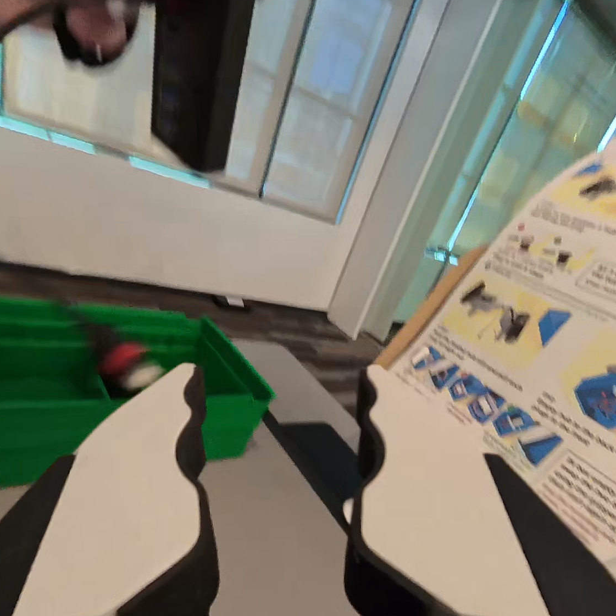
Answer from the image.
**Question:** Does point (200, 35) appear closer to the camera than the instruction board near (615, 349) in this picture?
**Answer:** yes

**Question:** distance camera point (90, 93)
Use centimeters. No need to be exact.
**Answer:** Roughly 257 cm from the viewpoint.

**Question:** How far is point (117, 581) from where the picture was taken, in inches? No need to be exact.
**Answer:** Point (117, 581) sits about 2 in away.

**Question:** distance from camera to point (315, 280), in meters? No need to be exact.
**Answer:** Roughly 3.79 m.

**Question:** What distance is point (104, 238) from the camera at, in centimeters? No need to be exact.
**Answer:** Roughly 279 cm.

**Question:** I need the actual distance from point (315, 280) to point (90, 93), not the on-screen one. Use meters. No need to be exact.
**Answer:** That's roughly 1.96 m.

